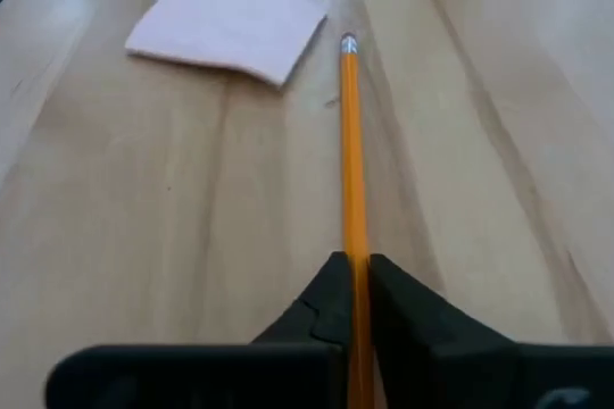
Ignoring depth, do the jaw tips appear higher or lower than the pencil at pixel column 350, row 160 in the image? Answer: The jaw tips are lower in the image.
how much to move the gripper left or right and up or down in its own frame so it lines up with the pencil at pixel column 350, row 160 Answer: It's 0.1 cm to the left and 2.7 cm up.
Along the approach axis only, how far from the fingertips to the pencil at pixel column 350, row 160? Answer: Roughly 2.4 cm ahead of the tips.
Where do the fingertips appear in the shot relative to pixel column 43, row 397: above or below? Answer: In the shot, the fingertips are above pixel column 43, row 397.
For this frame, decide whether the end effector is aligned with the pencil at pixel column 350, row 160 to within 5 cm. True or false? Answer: True.
